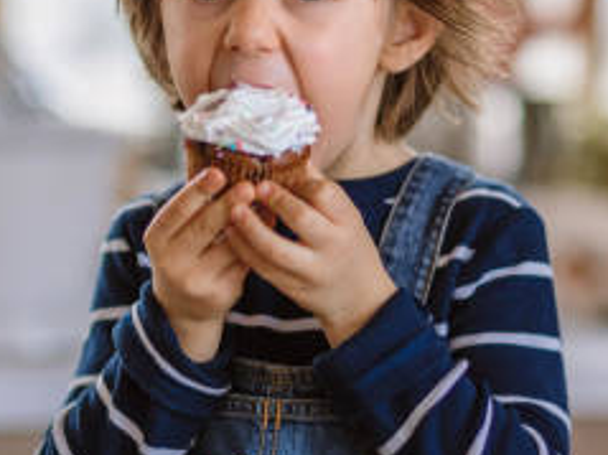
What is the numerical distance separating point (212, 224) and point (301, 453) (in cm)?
13

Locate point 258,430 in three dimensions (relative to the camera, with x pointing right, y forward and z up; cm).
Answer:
(-2, 81, -9)

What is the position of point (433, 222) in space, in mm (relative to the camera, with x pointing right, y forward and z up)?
(59, 830, 2)

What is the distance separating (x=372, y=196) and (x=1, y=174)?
2.65 ft

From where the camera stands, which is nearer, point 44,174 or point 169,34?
point 169,34

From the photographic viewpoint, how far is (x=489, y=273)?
82 centimetres

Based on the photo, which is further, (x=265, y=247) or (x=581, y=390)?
(x=581, y=390)

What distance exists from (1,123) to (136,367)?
0.87 metres

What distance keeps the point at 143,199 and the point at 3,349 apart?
0.74 metres

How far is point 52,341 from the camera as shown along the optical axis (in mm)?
1609

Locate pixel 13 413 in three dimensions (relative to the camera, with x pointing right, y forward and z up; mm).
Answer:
(-249, 1512, -160)

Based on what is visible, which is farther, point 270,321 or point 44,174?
point 44,174

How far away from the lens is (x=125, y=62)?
13.0ft

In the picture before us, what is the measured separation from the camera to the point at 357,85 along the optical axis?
78 centimetres

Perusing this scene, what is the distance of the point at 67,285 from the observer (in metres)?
1.64

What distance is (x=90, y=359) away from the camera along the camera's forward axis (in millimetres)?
853

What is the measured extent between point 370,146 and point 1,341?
0.81m

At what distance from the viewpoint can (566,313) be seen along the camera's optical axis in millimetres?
1828

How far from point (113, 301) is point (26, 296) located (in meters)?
0.76

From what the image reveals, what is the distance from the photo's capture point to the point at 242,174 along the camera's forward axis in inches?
29.2

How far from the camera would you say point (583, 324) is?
183 centimetres
